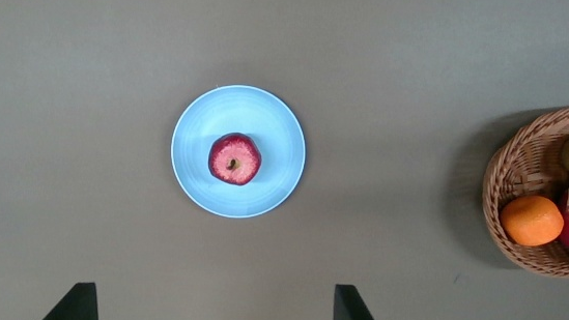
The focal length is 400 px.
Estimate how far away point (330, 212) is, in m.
0.632
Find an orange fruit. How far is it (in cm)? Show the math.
Location: (530, 220)
Edge pixels: (520, 197), (544, 244)
Size in pixels = sqrt((544 - 520)^2 + (244 - 197)^2) = 53 px
Physical size ≈ 6.9 cm
Depth = focal length * physical size / size in pixels = 400 * 6.9 / 53 = 52.1 cm
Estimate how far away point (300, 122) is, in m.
0.611
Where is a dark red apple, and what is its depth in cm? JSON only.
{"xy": [234, 160], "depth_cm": 53.8}
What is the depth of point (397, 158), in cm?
61.6
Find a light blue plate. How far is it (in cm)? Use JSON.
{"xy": [195, 125], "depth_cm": 60.7}
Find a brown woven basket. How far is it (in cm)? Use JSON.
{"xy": [517, 174], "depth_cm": 59.8}
